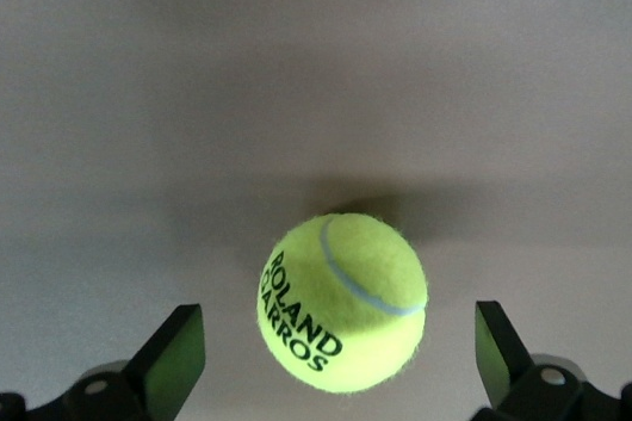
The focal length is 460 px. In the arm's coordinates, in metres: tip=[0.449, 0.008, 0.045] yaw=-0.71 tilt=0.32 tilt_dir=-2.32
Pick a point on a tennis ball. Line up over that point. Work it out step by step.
Tennis ball: at (341, 286)
Going straight down, the gripper lands at: (339, 310)
Error right in the image: about 0.001 m
Error up in the image: about 0.010 m
Image right, in the arm's axes = (cos(yaw), sin(yaw)) = (cos(-0.71), sin(-0.71)) = (0.758, -0.652)
Image up, in the arm's axes = (-sin(yaw), cos(yaw)) = (0.652, 0.758)
Move = error right * image right + error up * image up = 0.001 * (0.758, -0.652) + 0.010 * (0.652, 0.758) = (0.007, 0.007) m
New position = tip + move = (0.449, 0.008) + (0.007, 0.007) = (0.456, 0.015) m
Length of the move = sqrt(0.007^2 + 0.007^2) = 0.010 m
Lined up before moving (within 0.02 m)? 0.010 < 0.02, so yes
